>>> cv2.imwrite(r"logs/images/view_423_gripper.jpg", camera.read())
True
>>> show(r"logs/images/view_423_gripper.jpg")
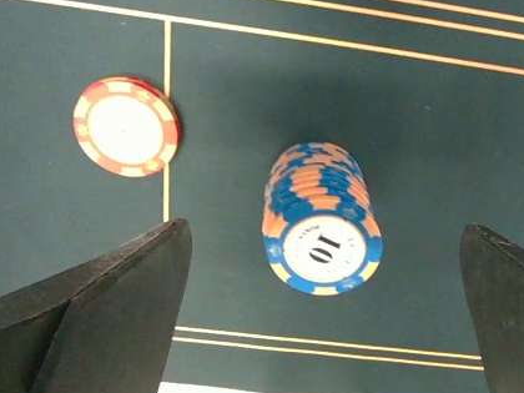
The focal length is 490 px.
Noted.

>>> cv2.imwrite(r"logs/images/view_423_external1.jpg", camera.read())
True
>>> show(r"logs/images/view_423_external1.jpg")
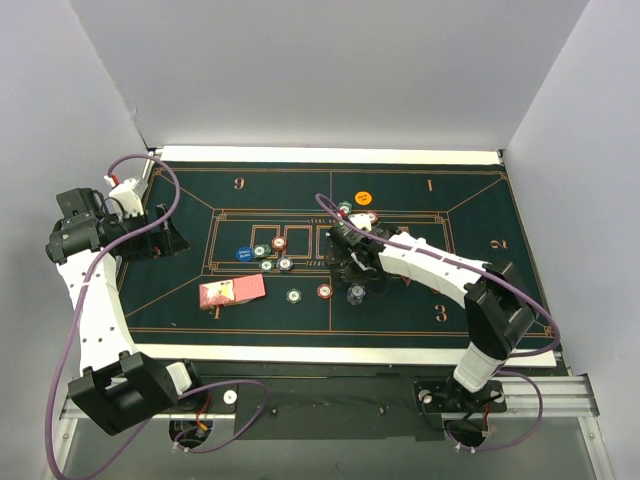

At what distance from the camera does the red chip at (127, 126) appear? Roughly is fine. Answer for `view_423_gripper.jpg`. ~19 centimetres
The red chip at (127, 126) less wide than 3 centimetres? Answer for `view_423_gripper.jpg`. No
